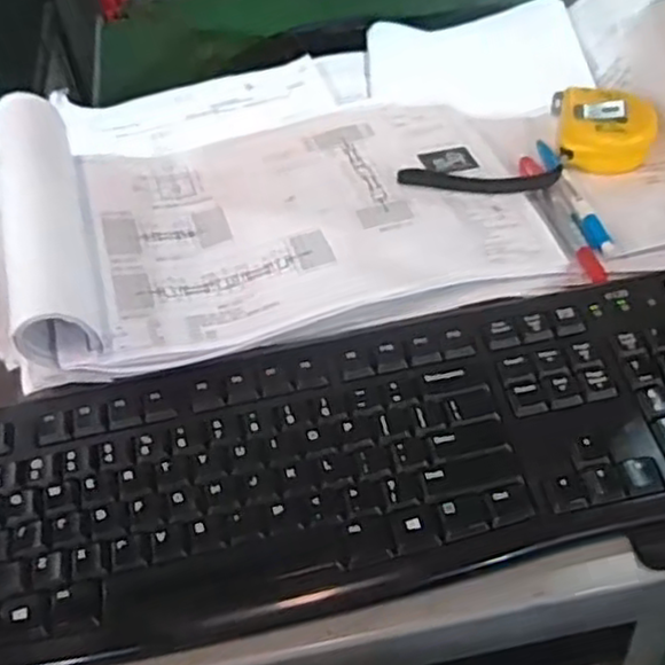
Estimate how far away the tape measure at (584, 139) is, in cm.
52.3
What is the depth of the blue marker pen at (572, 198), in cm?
50.8
